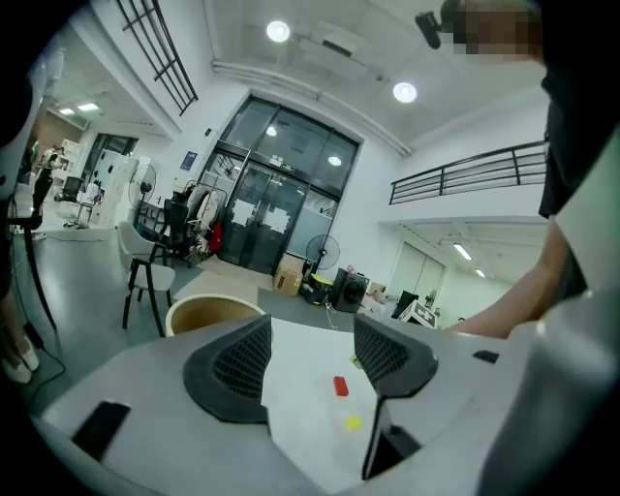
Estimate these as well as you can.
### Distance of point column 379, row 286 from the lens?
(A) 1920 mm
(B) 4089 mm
B

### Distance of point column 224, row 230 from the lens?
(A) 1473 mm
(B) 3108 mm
B

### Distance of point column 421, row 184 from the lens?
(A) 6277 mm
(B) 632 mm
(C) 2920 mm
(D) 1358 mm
C

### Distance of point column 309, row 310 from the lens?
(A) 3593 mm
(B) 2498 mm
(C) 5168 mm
B

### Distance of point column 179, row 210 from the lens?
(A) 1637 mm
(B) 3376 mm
A

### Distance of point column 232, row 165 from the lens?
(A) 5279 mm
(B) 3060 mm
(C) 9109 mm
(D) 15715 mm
B

